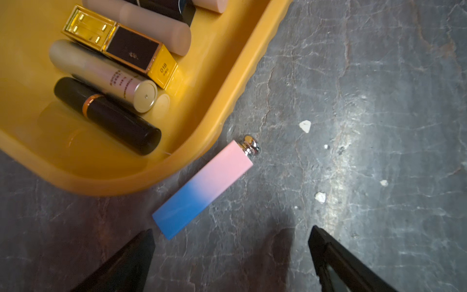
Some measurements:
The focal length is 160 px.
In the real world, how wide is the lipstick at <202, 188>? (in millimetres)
about 19 mm
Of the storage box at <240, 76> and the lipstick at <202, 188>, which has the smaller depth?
the storage box
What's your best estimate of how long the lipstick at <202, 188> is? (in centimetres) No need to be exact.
about 8 cm
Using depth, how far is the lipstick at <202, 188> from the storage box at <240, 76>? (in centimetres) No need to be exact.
about 7 cm
